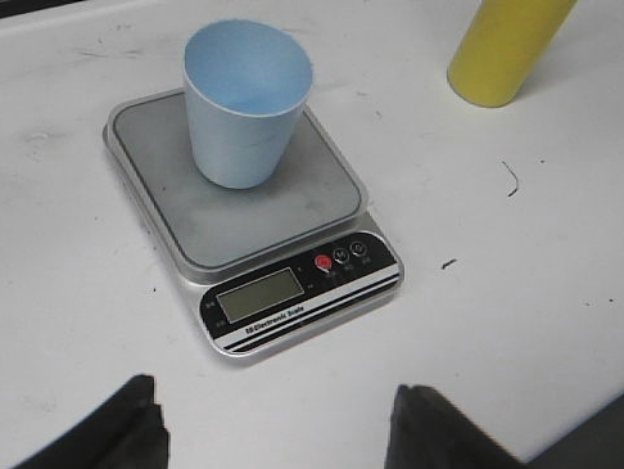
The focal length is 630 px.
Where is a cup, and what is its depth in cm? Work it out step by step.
Location: (248, 73)
Endpoints: (186, 104), (304, 104)
Apparent size = 304 - 186 = 118 px
Physical size: about 6.8 cm
Depth = focal length * physical size / apparent size = 630 * 6.8 / 118 = 36.3 cm
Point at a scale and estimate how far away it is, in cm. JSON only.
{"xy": [280, 260], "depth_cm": 41.6}
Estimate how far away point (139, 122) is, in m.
0.431
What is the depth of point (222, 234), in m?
0.401
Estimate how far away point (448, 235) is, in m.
0.481
